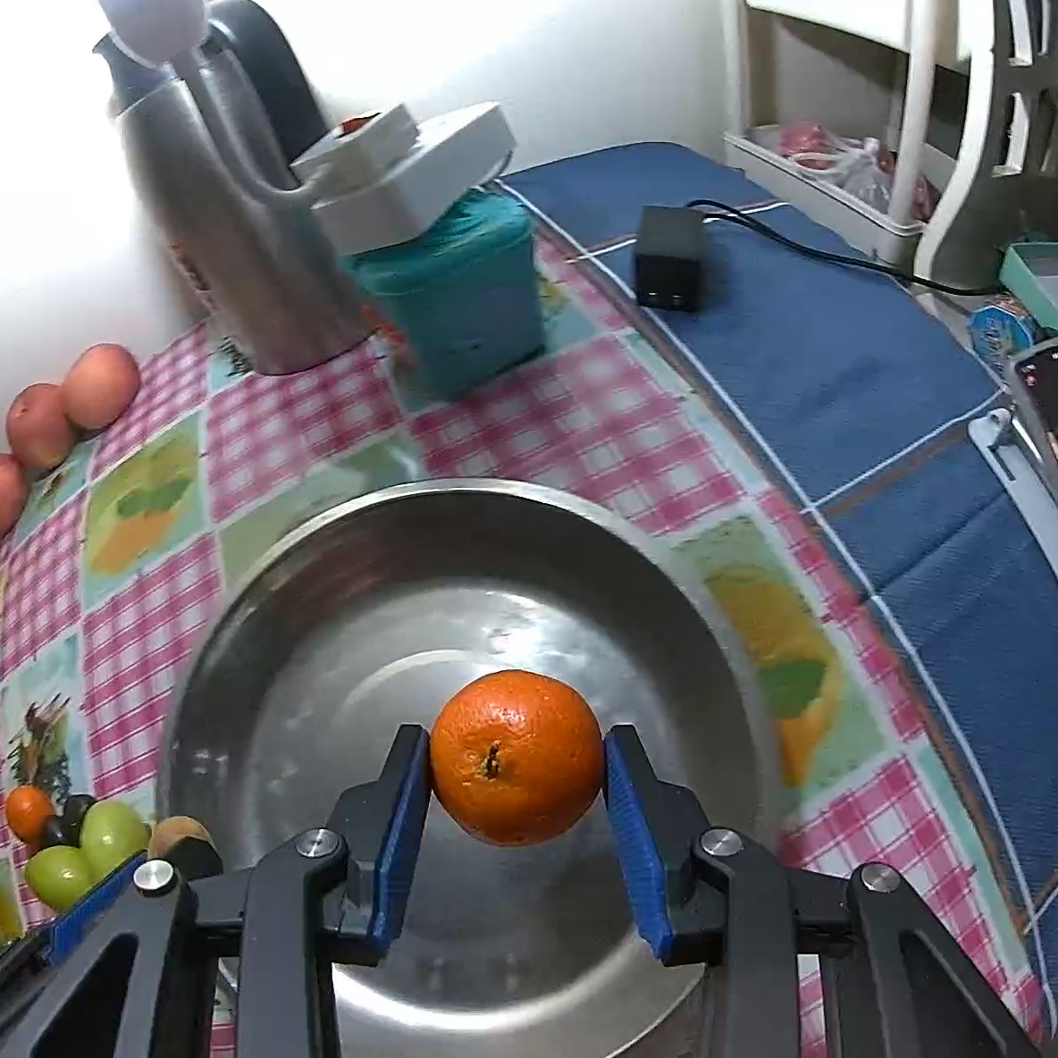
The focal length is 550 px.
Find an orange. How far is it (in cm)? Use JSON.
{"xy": [516, 757], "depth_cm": 10.1}
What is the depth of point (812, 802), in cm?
16.5
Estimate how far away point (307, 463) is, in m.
0.269
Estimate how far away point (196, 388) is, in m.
0.329
